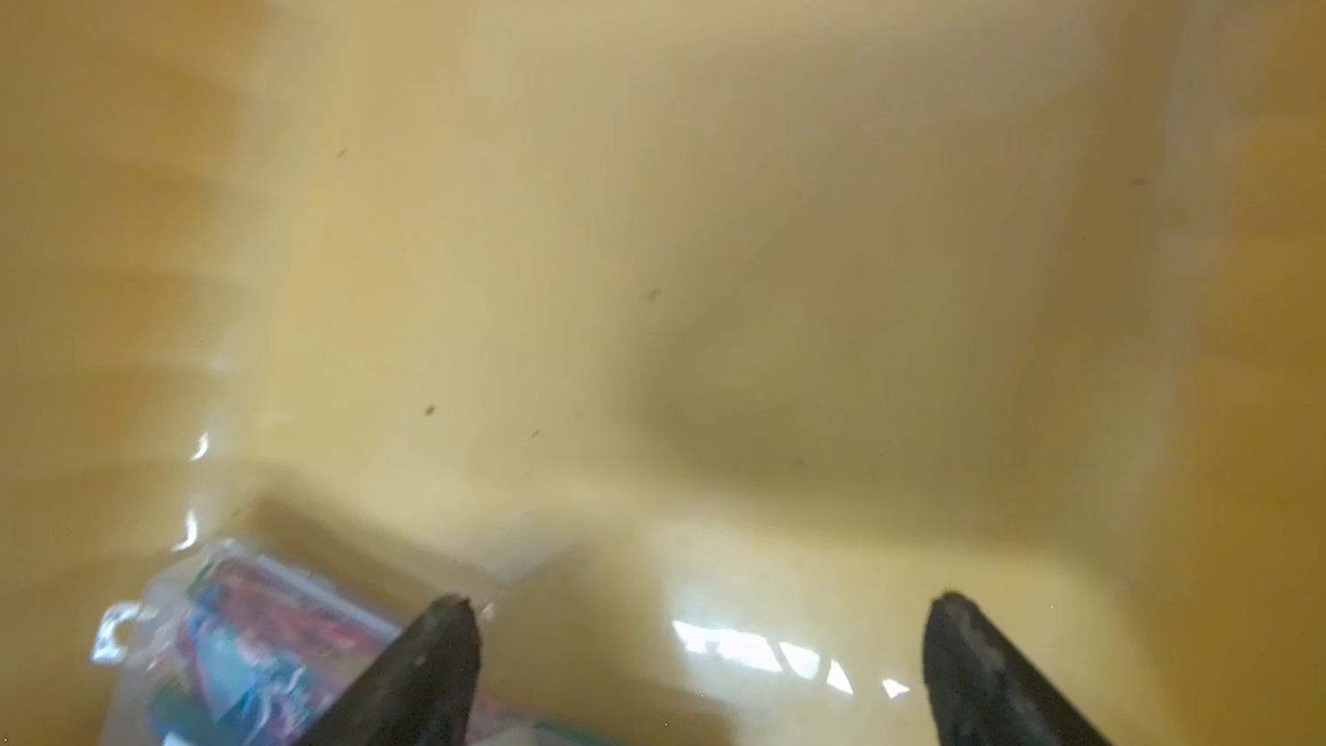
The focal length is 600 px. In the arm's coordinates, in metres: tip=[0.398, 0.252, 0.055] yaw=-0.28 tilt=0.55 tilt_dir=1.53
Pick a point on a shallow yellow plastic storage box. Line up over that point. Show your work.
Shallow yellow plastic storage box: at (773, 196)
Where the gripper would land: (727, 542)
Error right in the picture ~ 0.011 m
Error up in the picture ~ 0.072 m
Picture right, in the arm's axes = (cos(yaw), sin(yaw)) = (cos(-0.28), sin(-0.28)) = (0.961, -0.276)
Picture up, in the arm's axes = (-sin(yaw), cos(yaw)) = (0.276, 0.961)
Move = error right * picture right + error up * picture up = 0.011 * (0.961, -0.276) + 0.072 * (0.276, 0.961) = (0.030, 0.066) m
Goal = tip + move = (0.398, 0.252) + (0.030, 0.066) = (0.428, 0.318) m
Distance to move = sqrt(0.030**2 + 0.066**2) = 0.072 m
Lined up to begin with (within 0.02 m)? 0.072 >= 0.02, so no
